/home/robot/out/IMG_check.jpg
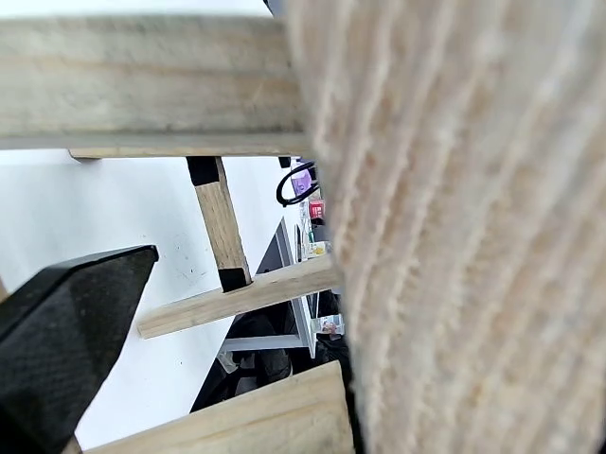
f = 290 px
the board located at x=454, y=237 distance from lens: 3.6 cm
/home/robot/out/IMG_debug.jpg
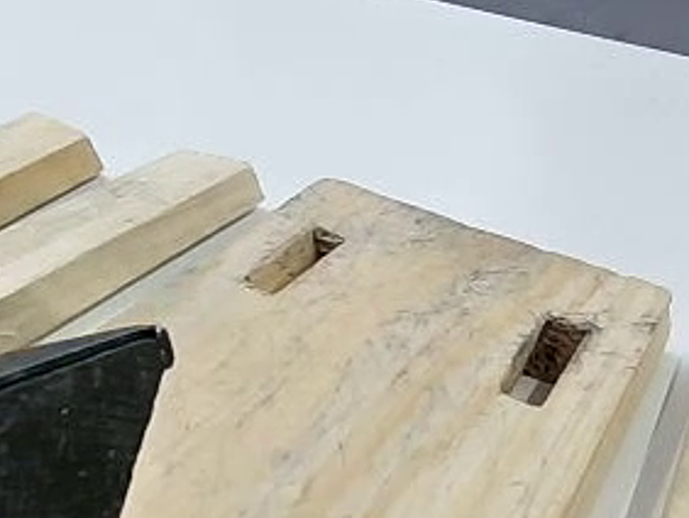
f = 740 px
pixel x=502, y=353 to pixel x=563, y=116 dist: 21.7 cm
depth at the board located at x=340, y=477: 17.4 cm
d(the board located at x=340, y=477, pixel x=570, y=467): 5.5 cm
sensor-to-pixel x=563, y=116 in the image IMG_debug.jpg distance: 38.2 cm
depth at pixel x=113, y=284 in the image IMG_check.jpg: 7.0 cm
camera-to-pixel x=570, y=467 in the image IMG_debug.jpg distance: 17.0 cm
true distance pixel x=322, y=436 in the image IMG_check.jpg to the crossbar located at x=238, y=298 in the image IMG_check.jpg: 16.7 cm
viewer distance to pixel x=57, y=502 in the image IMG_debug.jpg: 7.9 cm
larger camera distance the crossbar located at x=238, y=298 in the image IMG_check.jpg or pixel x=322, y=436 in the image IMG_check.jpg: the crossbar located at x=238, y=298 in the image IMG_check.jpg
